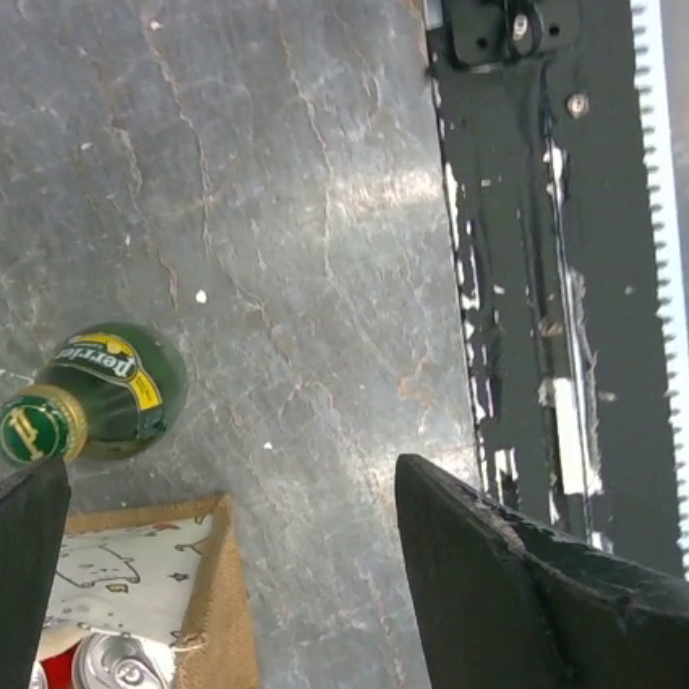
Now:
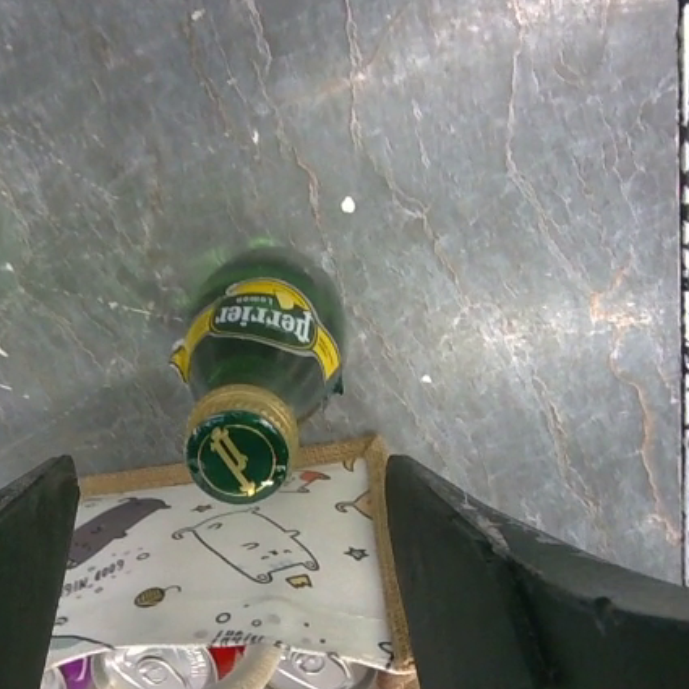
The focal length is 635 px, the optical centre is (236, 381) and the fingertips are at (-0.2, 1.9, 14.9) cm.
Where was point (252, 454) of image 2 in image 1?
[41, 429]
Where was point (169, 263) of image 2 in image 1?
[51, 337]
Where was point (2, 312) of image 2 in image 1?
out of view
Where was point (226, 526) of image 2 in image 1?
[71, 555]
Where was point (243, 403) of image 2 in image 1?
[41, 392]
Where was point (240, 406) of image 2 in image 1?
[38, 393]
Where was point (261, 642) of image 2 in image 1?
[66, 623]
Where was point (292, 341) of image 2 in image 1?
[109, 373]
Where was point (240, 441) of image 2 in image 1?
[33, 419]
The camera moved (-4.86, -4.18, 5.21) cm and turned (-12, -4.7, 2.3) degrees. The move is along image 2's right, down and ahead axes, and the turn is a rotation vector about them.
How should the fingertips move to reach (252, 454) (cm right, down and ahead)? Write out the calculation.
Same point in image 1: (41, 429)
Lens distortion: small
With the camera's turn undone = (41, 429) rotated by (12, 4.7, -2.3) degrees = (95, 302)
Shift in x = 95 - 252 = -157 px
Pixels from centre = 95 - 236 = -141 px
Depth = (focal length * move right - pixels from centre * move ahead) / shift = (635 * (-4.86) - (-141) * 5.21) / (-157) = (-3086.1 - (-734.61)) / (-157) = -2351.49 / (-157) = 15.0 cm
Right of the camera = (x - centre x) * depth / focal length = (252 - 236) * 15.0 / 635 = 0.4 cm
Down from the camera = (y - centre y) * depth / focal length = (454 - 381) * 15.0 / 635 = 1.7 cm
Offset = (right, down, depth) - fingertips = (0.4, 1.7, 15.0) - (-0.2, 1.9, 14.9) = (0.6, -0.2, 0.1) cm
Between the fingers? yes
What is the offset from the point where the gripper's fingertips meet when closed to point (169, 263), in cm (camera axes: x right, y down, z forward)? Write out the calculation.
Same point in image 1: (51, 337)
Lens distortion: small
With the camera's turn undone = (51, 337) rotated by (12, 4.7, -2.3) degrees = (97, 208)
Shift in x = 97 - 169 = -72 px
Pixels from centre = 97 - 236 = -139 px
Depth = (focal length * move right - pixels from centre * move ahead) / shift = (635 * (-4.86) - (-139) * 5.21) / (-72) = (-3086.1 - (-724.19)) / (-72) = -2361.91 / (-72) = 32.8 cm
Right of the camera = (x - centre x) * depth / focal length = (169 - 236) * 32.8 / 635 = -3.5 cm
Down from the camera = (y - centre y) * depth / focal length = (263 - 381) * 32.8 / 635 = -6.1 cm
Offset = (right, down, depth) - fingertips = (-3.5, -6.1, 32.8) - (-0.2, 1.9, 14.9) = (-3.3, -8.0, 17.9) cm
Between the fingers? no
